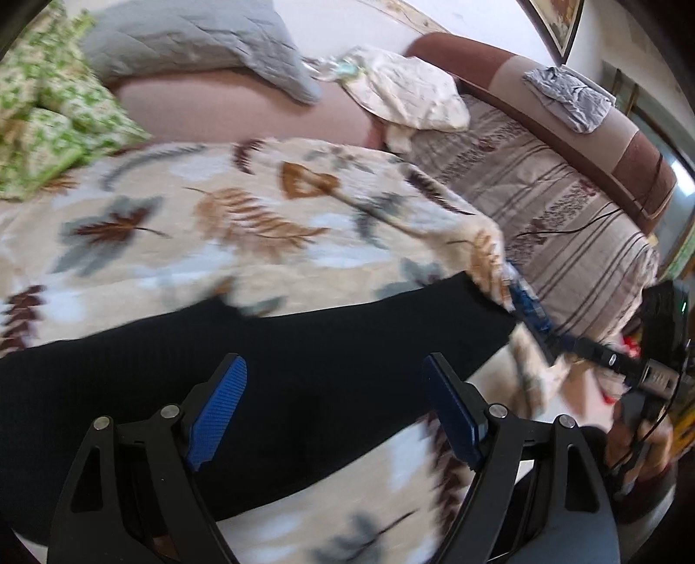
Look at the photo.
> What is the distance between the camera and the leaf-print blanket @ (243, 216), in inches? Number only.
12.2
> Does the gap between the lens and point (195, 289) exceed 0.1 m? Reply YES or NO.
YES
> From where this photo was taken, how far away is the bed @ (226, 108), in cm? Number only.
44.2
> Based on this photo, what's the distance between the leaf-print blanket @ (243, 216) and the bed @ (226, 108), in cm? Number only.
33.4
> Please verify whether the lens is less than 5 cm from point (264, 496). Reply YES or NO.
NO
